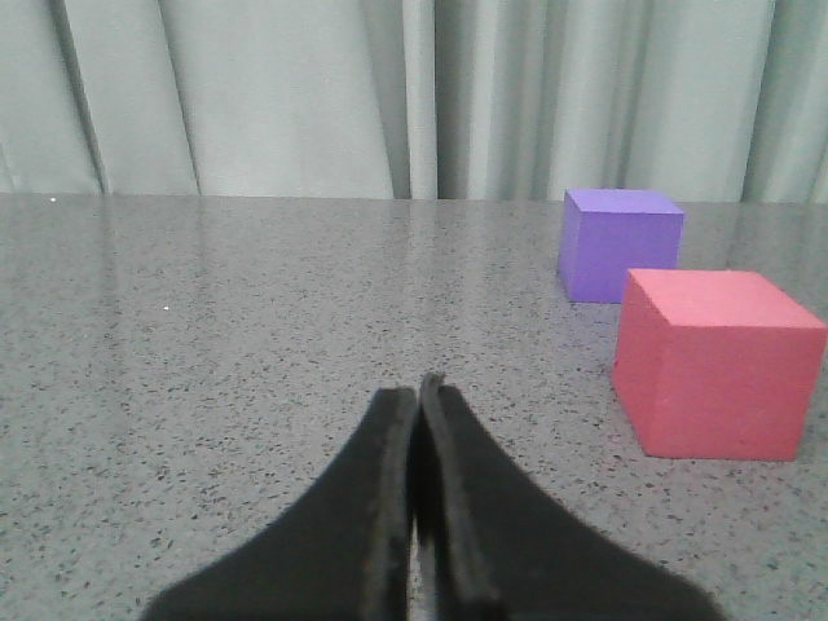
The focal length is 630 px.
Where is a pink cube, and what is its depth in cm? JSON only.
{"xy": [719, 355], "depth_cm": 23.7}
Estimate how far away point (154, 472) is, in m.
0.24
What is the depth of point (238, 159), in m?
0.63
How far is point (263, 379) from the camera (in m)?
0.31
